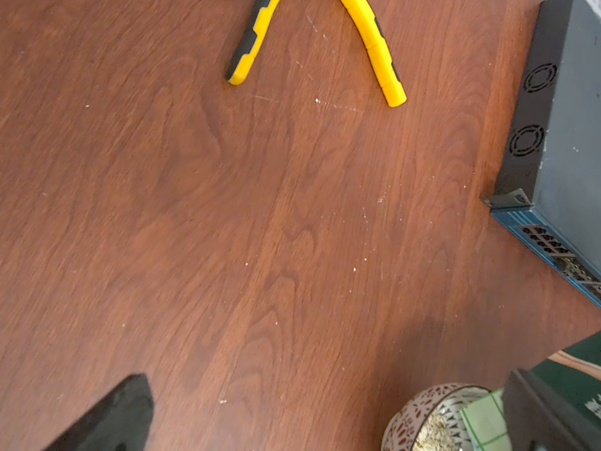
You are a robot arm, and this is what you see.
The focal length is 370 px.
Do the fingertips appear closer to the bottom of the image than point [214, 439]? No.
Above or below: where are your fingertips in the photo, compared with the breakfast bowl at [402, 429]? The fingertips appear above the breakfast bowl at [402, 429] in the photo.
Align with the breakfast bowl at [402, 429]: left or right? For the breakfast bowl at [402, 429], it's right.
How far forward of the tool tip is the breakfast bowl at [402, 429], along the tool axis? Around 7.9 centimetres forward.
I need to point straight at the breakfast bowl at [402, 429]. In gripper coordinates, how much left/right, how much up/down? Shift 4.6 centimetres right and 15.3 centimetres down.
